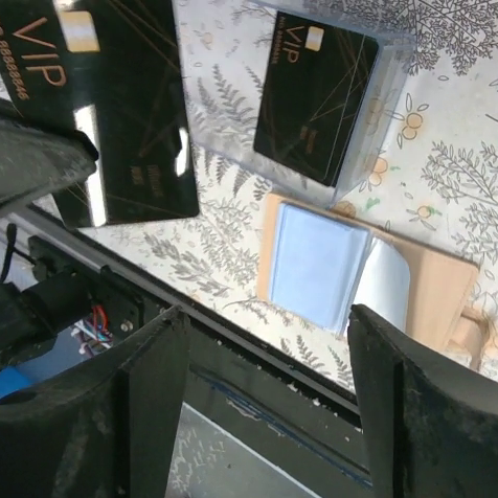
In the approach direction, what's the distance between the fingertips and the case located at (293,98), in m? 0.157
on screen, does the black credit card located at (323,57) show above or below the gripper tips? Above.
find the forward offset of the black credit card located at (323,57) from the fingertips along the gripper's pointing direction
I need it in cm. 15.6
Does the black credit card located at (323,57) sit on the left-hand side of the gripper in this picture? No.
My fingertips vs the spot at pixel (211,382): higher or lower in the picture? Higher.
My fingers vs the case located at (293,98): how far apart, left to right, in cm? 1.4 right
